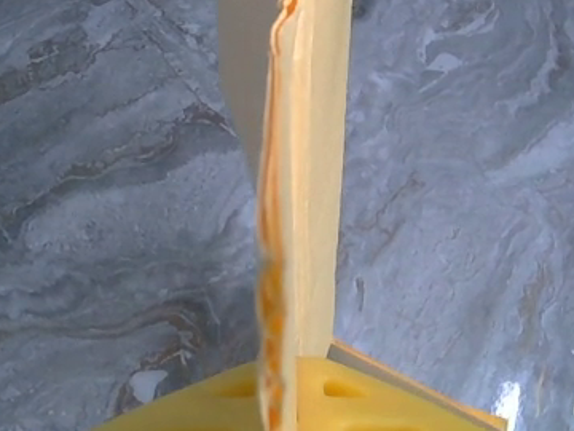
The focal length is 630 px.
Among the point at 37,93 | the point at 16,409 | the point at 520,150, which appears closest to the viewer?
the point at 16,409

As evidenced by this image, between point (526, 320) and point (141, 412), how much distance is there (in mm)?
413

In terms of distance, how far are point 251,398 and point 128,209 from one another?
0.361m

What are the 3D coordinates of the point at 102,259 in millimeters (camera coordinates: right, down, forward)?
(-119, 28, 406)

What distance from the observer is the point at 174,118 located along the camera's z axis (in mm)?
467

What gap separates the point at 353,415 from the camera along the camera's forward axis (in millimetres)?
75

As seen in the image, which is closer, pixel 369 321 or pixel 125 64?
pixel 369 321

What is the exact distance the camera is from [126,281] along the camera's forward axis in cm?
40.2

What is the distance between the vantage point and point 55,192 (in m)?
0.421

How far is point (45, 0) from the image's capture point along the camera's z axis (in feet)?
1.631

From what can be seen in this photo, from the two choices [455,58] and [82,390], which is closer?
[82,390]

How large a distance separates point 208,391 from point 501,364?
0.381 meters

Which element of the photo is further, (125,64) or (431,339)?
(125,64)

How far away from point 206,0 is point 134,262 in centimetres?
25.0

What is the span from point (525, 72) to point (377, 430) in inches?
21.64

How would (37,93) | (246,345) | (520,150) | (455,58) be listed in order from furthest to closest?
(455,58)
(520,150)
(37,93)
(246,345)

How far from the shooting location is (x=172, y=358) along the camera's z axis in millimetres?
386

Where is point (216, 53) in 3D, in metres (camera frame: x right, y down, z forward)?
(-0.058, -0.133, 0.504)

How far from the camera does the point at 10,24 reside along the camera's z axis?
1.572 feet

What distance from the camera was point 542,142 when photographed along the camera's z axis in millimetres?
522

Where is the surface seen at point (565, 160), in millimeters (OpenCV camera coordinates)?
(230, -46, 518)

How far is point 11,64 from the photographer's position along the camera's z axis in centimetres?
46.2

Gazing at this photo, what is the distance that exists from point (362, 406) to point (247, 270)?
13.68 inches
